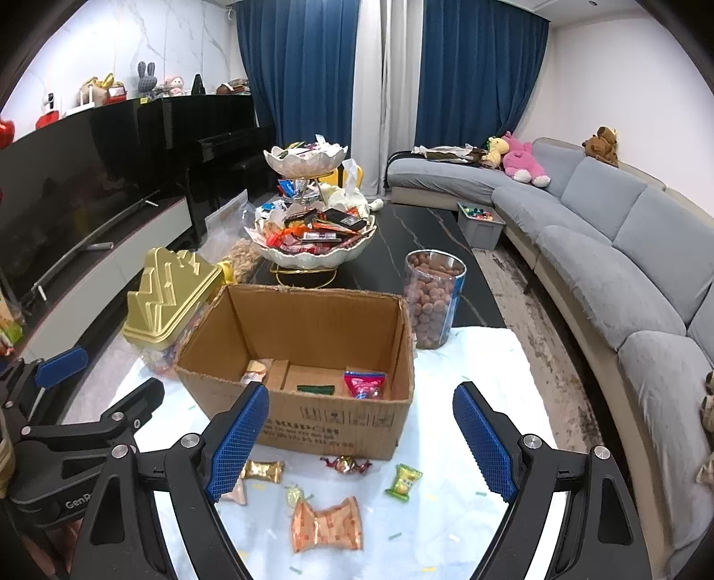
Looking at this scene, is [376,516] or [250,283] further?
[250,283]

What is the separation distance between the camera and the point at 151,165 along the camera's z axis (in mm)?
1233

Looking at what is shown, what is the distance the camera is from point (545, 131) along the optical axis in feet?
6.195

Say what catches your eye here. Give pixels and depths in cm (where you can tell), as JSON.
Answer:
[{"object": "small green sweet", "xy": [403, 479], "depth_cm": 27.4}, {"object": "dark low bench", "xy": [423, 232], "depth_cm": 84.3}, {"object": "tiered scalloped bowl", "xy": [312, 250]}, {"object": "twisted red-wrapped candy", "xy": [346, 464], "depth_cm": 29.0}, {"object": "grey curved sofa", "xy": [624, 232]}, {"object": "orange foil packet", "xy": [325, 522], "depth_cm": 21.5}]

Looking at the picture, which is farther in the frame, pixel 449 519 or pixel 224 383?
pixel 449 519

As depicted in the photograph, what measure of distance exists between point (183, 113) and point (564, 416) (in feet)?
8.657

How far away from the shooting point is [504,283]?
134.7 centimetres

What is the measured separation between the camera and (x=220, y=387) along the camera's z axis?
0.734ft

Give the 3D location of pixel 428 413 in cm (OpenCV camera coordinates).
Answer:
(9.5, 15.0, 36.0)

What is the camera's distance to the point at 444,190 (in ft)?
5.610

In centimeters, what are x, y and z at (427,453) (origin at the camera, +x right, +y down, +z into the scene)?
(8.5, 18.9, 31.3)

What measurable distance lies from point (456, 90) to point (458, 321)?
8.140ft

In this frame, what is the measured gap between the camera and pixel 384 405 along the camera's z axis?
212 millimetres

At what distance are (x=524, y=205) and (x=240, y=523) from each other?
65.74 inches

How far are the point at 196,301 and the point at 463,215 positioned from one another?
5.434 feet

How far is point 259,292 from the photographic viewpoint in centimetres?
33.4

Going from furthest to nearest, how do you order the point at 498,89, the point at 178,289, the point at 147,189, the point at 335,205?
the point at 498,89 > the point at 147,189 > the point at 335,205 > the point at 178,289

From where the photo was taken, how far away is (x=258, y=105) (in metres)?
2.042
